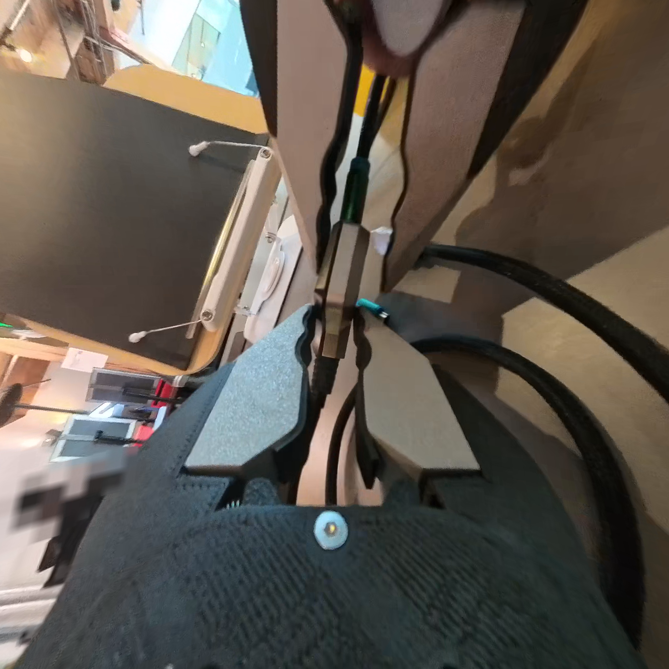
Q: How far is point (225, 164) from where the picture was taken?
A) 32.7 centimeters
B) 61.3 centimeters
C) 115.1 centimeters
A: A) 32.7 centimeters
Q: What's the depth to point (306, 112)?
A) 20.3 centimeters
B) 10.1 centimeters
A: B) 10.1 centimeters
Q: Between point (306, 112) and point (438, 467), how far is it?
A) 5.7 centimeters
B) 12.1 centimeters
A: B) 12.1 centimeters
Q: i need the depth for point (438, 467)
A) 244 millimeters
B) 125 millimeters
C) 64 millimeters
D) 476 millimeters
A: C) 64 millimeters
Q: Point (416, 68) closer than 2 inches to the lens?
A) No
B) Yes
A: A) No
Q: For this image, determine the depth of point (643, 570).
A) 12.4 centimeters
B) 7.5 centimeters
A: B) 7.5 centimeters
